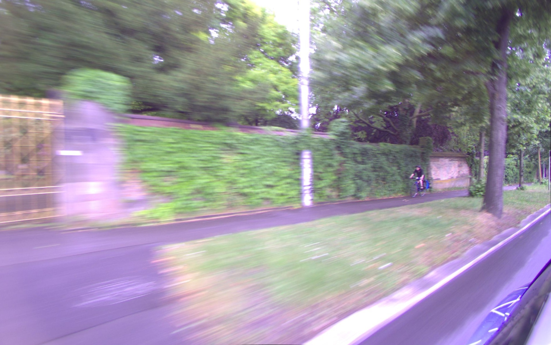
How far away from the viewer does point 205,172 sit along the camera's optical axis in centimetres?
791

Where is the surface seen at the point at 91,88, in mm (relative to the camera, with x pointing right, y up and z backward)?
(-3722, 1598, -5882)

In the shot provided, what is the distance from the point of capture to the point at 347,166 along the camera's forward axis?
37.8 feet

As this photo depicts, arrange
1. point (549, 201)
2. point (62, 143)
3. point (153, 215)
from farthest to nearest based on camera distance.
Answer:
point (549, 201) → point (153, 215) → point (62, 143)

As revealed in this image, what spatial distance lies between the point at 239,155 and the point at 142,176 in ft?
9.11

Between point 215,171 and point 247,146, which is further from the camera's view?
point 247,146

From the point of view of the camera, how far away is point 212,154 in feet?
25.9

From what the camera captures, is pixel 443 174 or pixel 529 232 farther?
pixel 443 174

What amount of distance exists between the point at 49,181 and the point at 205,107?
4350mm

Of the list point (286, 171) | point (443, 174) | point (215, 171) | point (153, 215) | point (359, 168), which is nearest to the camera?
point (153, 215)

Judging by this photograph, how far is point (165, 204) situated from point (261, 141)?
3.45 meters

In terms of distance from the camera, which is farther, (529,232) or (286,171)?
(286,171)

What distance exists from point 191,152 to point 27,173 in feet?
10.9

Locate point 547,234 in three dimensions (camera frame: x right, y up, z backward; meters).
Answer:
(6.55, -1.49, -6.78)

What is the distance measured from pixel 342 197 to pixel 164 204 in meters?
7.15

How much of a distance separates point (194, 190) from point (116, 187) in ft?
6.07

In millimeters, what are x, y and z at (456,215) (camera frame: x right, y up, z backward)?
(4853, -1175, -7477)

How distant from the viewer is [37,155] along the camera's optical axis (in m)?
5.70

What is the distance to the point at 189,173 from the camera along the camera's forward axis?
24.4 ft

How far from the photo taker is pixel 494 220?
24.0ft

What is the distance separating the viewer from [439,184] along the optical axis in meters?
18.7

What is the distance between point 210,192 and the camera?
26.0ft

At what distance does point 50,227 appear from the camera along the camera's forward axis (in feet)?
18.2
